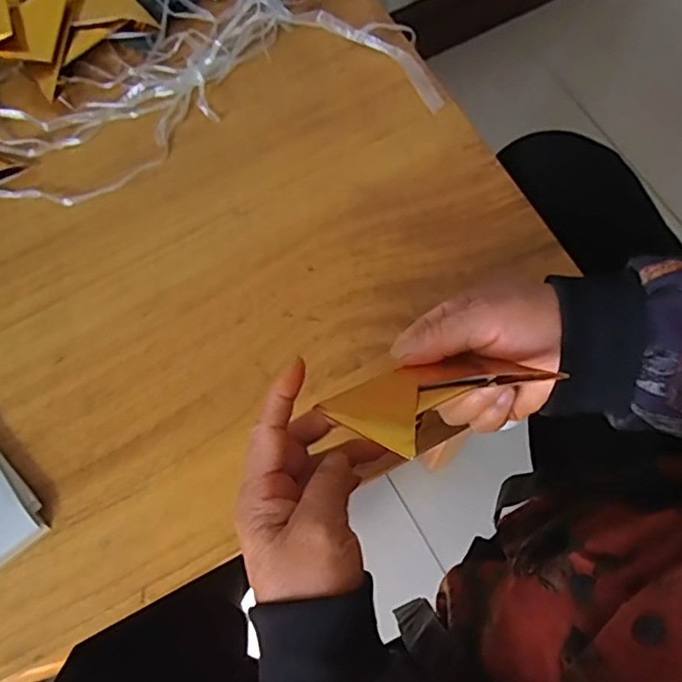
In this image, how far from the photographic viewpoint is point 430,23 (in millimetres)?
1154

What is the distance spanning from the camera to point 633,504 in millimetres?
336

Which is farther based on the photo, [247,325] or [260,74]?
[260,74]

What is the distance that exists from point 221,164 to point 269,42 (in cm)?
11.1

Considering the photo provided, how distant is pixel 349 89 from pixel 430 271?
17.0 cm

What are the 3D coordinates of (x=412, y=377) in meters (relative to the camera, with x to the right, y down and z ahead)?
(0.038, 0.020, 0.322)

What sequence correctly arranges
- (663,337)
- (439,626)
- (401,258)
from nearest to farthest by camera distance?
(663,337)
(439,626)
(401,258)

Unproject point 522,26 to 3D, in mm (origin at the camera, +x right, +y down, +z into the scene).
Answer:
(331, -568, 1180)

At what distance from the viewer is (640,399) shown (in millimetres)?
306

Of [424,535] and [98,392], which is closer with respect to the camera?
[98,392]

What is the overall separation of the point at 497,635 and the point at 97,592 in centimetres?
23.6

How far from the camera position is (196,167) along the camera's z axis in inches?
18.17

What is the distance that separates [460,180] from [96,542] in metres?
0.350

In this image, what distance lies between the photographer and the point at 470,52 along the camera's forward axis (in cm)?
120.0

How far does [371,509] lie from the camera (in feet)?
2.606

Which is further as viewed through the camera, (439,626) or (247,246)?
(247,246)

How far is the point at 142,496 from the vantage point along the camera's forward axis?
371 millimetres

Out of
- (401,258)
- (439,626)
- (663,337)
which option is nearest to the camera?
(663,337)

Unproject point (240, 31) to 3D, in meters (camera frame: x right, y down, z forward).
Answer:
(-0.078, -0.235, 0.492)

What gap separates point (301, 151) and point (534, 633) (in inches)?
14.11

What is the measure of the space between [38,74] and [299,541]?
1.386 feet

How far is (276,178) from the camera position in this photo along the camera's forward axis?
456 millimetres

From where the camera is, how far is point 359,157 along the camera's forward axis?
1.510ft
